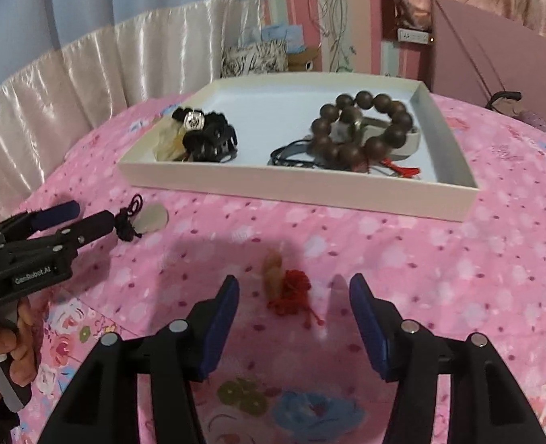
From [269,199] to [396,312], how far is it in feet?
0.44

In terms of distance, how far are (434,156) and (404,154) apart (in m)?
0.04

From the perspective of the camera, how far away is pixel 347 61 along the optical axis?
0.97 meters

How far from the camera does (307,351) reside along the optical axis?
0.376 feet

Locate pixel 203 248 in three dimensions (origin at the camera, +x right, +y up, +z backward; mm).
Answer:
(-50, -19, -172)

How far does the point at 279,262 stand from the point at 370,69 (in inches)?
47.20

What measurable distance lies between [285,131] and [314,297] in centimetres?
19.4

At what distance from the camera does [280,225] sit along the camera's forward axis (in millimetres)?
176

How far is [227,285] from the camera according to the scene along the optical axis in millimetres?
106

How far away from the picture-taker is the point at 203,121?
24.9cm

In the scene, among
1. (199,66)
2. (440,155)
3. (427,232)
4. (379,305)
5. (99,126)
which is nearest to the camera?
(379,305)

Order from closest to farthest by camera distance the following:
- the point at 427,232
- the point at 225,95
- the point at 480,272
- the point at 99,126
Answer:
the point at 480,272 → the point at 427,232 → the point at 225,95 → the point at 99,126

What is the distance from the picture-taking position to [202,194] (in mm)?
214

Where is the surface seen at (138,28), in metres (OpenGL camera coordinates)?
(-0.363, 0.488, -0.418)

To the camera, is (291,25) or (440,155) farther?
(291,25)

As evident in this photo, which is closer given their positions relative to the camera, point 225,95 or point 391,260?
point 391,260

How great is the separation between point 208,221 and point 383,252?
13.0 cm

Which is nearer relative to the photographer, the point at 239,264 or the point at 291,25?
the point at 239,264

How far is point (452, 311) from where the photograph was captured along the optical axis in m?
0.11

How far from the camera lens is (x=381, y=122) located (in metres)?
0.18

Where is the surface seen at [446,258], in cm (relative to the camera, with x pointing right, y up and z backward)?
(11.3, -2.5, -13.2)

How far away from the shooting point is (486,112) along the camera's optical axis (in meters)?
0.25

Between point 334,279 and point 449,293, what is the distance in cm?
7.3
